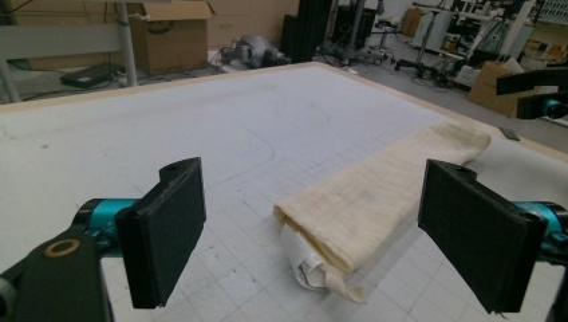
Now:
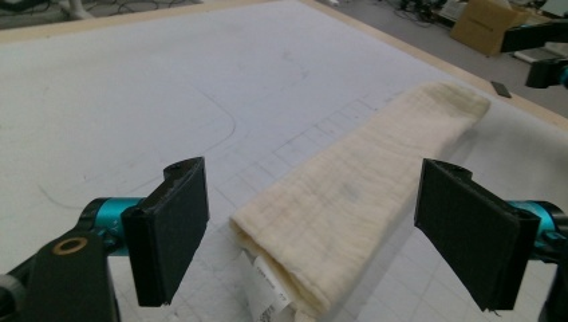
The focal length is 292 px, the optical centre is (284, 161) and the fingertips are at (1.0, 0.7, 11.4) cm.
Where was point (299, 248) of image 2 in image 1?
[328, 228]
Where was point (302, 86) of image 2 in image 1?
[327, 127]
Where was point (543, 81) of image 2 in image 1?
[530, 113]
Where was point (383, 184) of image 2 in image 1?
[396, 191]
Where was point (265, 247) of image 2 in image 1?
[302, 224]
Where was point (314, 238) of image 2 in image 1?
[339, 225]
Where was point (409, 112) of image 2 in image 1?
[418, 144]
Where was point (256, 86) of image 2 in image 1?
[290, 126]
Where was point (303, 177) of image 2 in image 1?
[330, 183]
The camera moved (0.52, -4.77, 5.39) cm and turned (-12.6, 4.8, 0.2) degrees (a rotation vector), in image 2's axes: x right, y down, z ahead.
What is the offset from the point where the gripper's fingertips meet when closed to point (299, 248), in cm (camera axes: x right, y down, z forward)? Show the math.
Match in image 1: (328, 228)
Lens distortion: small
With the camera's turn undone = (328, 228) rotated by (12.6, -4.8, -0.2) degrees = (302, 162)
Parallax in y = 162 - 248 = -86 px
Pixels from centre = 162 - 161 = 1 px
Depth = (focal length * move down - pixels from centre * move ahead) / parallax = (292 * (-4.77) - 1 * 5.39) / (-86) = (-1392.84 - 5.39) / (-86) = -1398.23 / (-86) = 16.3 cm
Right of the camera = (x - centre x) * depth / focal length = (299 - 284) * 16.3 / 292 = 0.8 cm
Down from the camera = (y - centre y) * depth / focal length = (248 - 161) * 16.3 / 292 = 4.9 cm
Offset = (right, down, depth) - fingertips = (0.8, 4.9, 16.3) - (1.0, 0.7, 11.4) = (-0.2, 4.2, 4.9) cm
Would the fingertips close on that exact spot? no
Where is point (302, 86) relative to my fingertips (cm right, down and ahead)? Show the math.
Match in image 1: (327, 127)
Lens distortion: small
With the camera's turn undone = (327, 127) rotated by (12.6, -4.8, -0.2) degrees = (303, 60)
Parallax in y = 60 - 86 = -26 px
Pixels from centre = 60 - 161 = -101 px
Depth = (focal length * move down - pixels from centre * move ahead) / parallax = (292 * (-4.77) - (-101) * 5.39) / (-26) = (-1392.84 - (-544.39)) / (-26) = -848.45 / (-26) = 32.6 cm
Right of the camera = (x - centre x) * depth / focal length = (302 - 284) * 32.6 / 292 = 2.0 cm
Down from the camera = (y - centre y) * depth / focal length = (86 - 161) * 32.6 / 292 = -8.4 cm
Offset = (right, down, depth) - fingertips = (2.0, -8.4, 32.6) - (1.0, 0.7, 11.4) = (1.0, -9.1, 21.2) cm
Would the fingertips close on that exact spot? no
